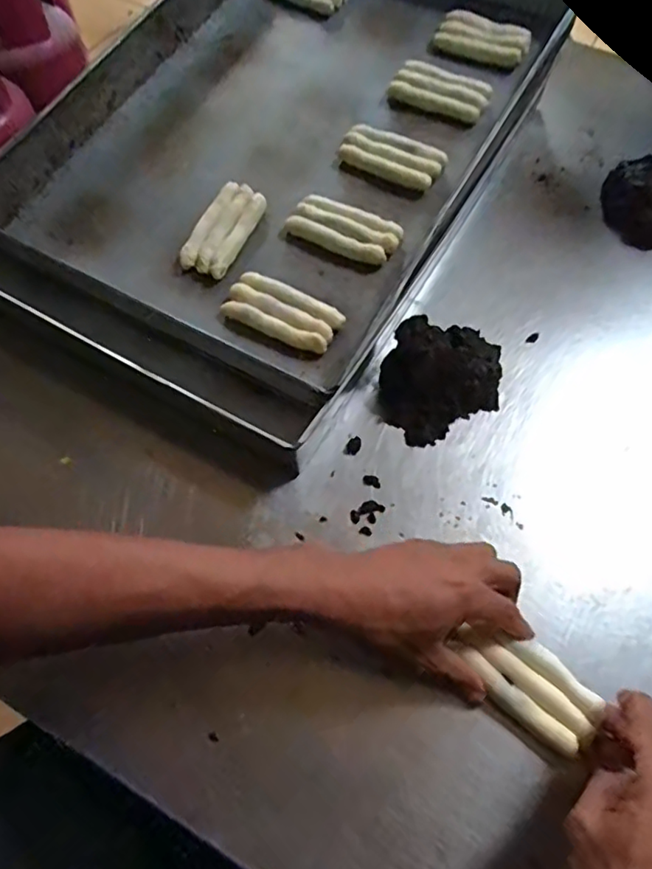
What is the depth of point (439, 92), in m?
0.634
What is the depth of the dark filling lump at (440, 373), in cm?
51.7
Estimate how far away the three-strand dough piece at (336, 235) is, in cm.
57.4
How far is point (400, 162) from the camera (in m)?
0.604
